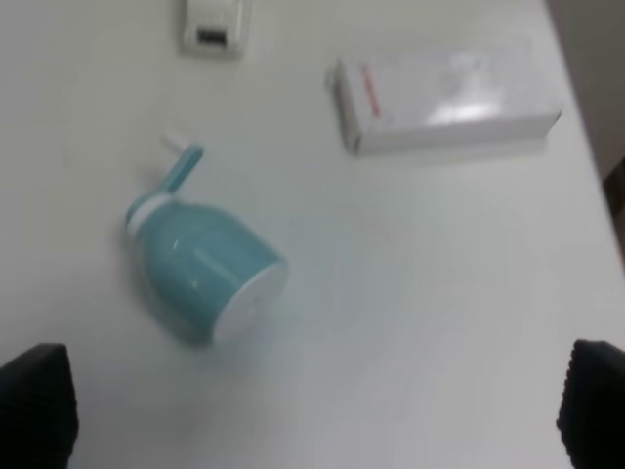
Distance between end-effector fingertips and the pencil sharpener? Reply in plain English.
The gap is 18.7 centimetres.
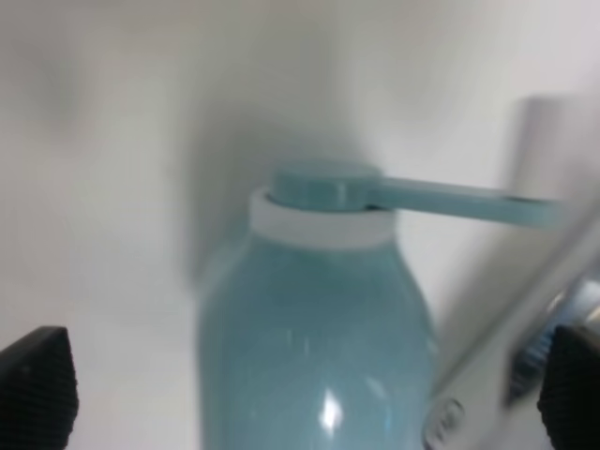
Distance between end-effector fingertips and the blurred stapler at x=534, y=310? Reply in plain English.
The gap is 10.9 centimetres.
